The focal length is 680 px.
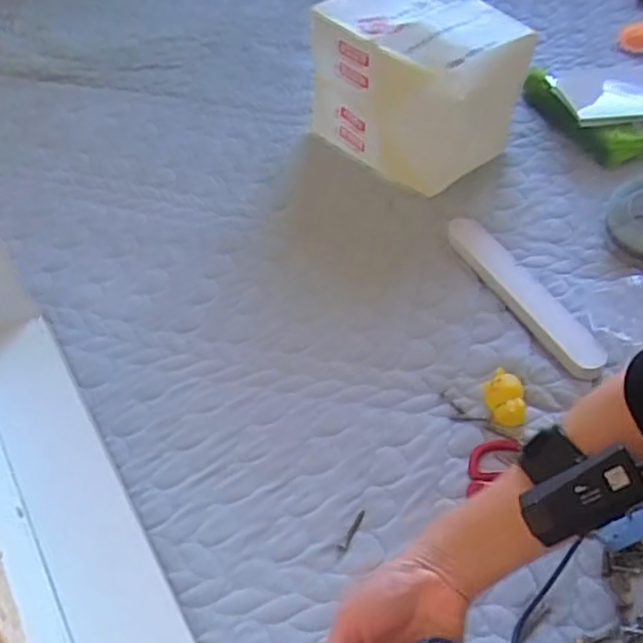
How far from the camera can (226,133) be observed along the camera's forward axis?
1008 millimetres

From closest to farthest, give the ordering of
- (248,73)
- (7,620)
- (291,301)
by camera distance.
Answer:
(7,620) < (291,301) < (248,73)

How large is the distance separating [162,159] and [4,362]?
1.263ft

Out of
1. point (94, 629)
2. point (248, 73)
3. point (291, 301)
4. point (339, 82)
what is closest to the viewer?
point (94, 629)

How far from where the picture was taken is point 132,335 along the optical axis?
30.20 inches

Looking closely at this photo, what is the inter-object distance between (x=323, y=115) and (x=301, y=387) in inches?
16.45

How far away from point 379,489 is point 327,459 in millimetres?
60

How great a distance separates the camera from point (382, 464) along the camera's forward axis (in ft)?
2.135

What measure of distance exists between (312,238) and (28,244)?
1.111ft

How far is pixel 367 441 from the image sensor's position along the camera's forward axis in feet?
2.192

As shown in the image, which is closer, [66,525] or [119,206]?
[66,525]

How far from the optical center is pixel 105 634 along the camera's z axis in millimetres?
560

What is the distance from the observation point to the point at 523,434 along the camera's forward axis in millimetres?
660

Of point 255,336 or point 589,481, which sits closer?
point 589,481

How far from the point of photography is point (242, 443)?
0.675 metres

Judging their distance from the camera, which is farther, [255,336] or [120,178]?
[120,178]

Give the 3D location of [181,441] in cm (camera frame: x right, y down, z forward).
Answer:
(-13.7, 11.8, 68.4)

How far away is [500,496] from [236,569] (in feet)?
0.865

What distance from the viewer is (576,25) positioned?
1174 millimetres

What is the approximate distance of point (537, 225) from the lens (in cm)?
83.7

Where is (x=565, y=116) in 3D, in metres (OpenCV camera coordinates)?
(0.350, -0.294, 0.959)

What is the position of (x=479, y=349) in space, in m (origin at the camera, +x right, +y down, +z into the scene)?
(0.168, 0.030, 0.718)

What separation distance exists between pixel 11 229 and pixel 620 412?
28.64 inches
